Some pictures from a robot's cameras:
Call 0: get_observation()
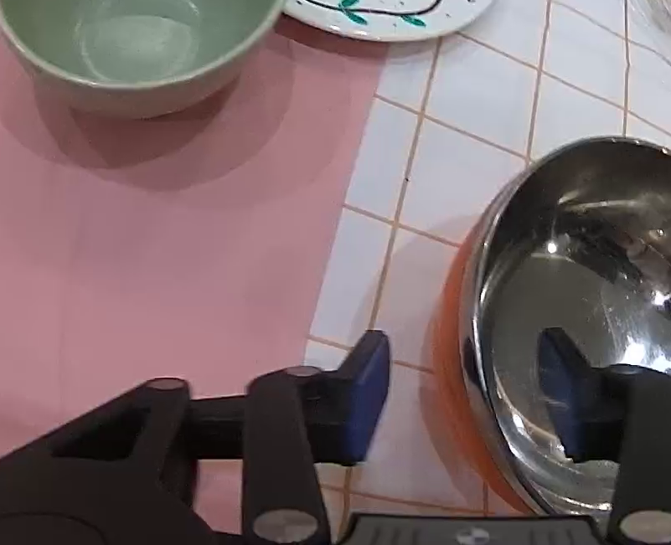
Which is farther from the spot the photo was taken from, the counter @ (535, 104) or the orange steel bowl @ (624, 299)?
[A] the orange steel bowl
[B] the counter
B
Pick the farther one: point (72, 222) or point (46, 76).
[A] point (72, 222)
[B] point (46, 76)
A
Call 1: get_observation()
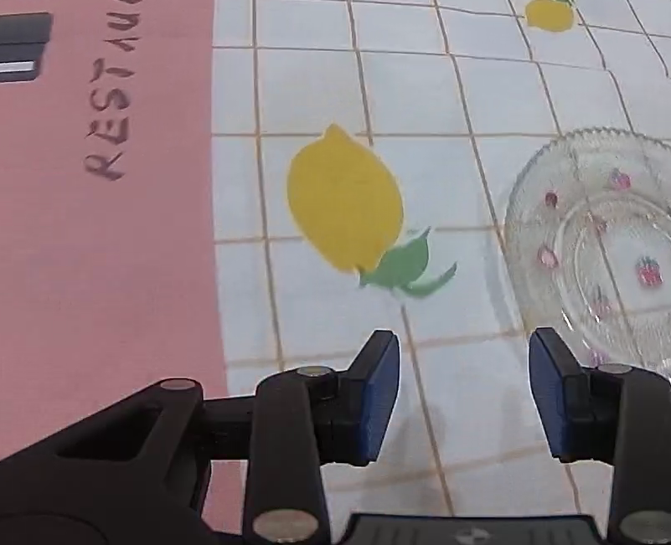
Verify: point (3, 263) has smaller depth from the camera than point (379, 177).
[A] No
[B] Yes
B
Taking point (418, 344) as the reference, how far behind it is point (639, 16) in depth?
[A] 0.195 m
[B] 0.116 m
B
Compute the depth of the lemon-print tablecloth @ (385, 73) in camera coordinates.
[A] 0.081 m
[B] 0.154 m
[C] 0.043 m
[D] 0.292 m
D
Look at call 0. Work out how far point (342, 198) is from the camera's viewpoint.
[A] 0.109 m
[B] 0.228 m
B
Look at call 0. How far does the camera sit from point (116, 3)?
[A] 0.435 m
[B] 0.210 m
B
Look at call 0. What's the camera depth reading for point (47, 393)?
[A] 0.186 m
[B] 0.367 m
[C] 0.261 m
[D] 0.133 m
A
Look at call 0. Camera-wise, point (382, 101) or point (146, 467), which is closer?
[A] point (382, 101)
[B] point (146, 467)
B
